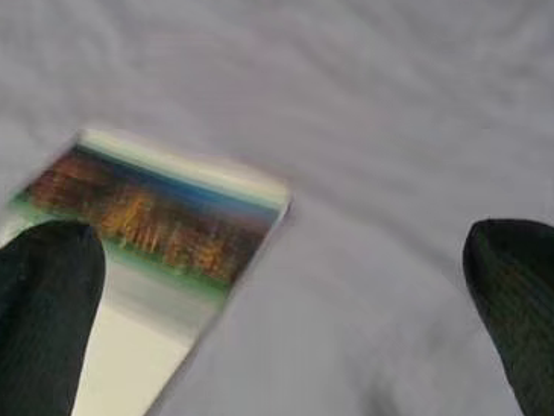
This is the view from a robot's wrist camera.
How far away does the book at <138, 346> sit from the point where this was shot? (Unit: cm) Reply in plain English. Somewhere near 37.3 centimetres.
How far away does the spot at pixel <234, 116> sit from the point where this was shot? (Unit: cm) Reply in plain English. Somewhere near 54.4 centimetres.
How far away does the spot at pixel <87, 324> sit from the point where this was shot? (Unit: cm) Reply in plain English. Somewhere near 9.3 centimetres.
